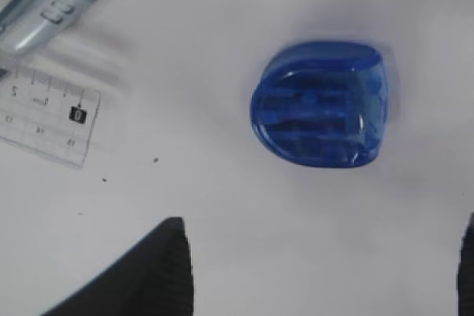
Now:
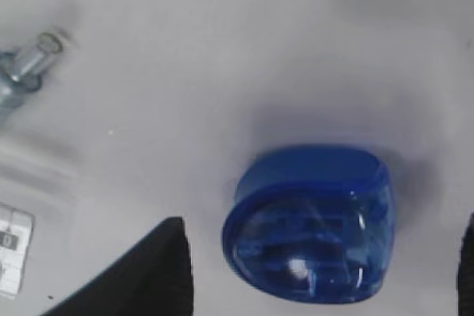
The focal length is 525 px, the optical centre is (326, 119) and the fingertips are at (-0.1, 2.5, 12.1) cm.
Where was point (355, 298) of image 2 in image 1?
[356, 162]
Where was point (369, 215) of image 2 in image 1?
[366, 90]
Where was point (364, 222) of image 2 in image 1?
[362, 97]
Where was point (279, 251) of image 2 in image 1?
[295, 120]
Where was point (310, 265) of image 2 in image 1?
[319, 133]
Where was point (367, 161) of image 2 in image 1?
[366, 48]
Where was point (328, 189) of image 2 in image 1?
[334, 65]
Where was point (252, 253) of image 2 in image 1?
[274, 122]
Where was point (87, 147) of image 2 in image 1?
[142, 43]
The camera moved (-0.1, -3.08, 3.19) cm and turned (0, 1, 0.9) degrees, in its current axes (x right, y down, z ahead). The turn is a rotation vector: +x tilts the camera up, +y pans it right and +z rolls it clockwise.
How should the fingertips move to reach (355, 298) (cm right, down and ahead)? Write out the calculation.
Match in image 1: (356, 162)
Lens distortion: small
Without the rotation = (356, 162) rotated by (0, -1, -0.9) degrees = (347, 162)
Parallax in y = 162 − 298 = -136 px
Pixels from centre = 162 − 119 = 43 px
Depth = (focal length × move down − pixels from centre × move ahead) / parallax = (525 × (-3.08) − 43 × 3.19) / (-136) = (-1617 − 137.17) / (-136) = -1754.17 / (-136) = 12.9 cm
Right of the camera = (x − centre x) × depth / focal length = (355 − 326) × 12.9 / 525 = 0.7 cm
Down from the camera = (y − centre y) × depth / focal length = (298 − 119) × 12.9 / 525 = 4.4 cm
Offset = (right, down, depth) − fingertips = (0.7, 4.4, 12.9) − (-0.1, 2.5, 12.1) = (0.8, 1.9, 0.8) cm
Between the fingers? no
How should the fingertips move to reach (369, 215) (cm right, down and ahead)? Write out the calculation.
Match in image 1: (366, 90)
Lens distortion: small
Without the rotation = (366, 90) rotated by (0, -1, -0.9) degrees = (356, 89)
Parallax in y = 89 − 215 = -126 px
Pixels from centre = 89 − 119 = -30 px
Depth = (focal length × move down − pixels from centre × move ahead) / parallax = (525 × (-3.08) − (-30) × 3.19) / (-126) = (-1617 − (-95.7)) / (-126) = -1521.3 / (-126) = 12.1 cm
Right of the camera = (x − centre x) × depth / focal length = (369 − 326) × 12.1 / 525 = 1.0 cm
Down from the camera = (y − centre y) × depth / focal length = (215 − 119) × 12.1 / 525 = 2.2 cm
Offset = (right, down, depth) − fingertips = (1.0, 2.2, 12.1) − (-0.1, 2.5, 12.1) = (1.1, -0.3, 0.0) cm
Between the fingers? yes
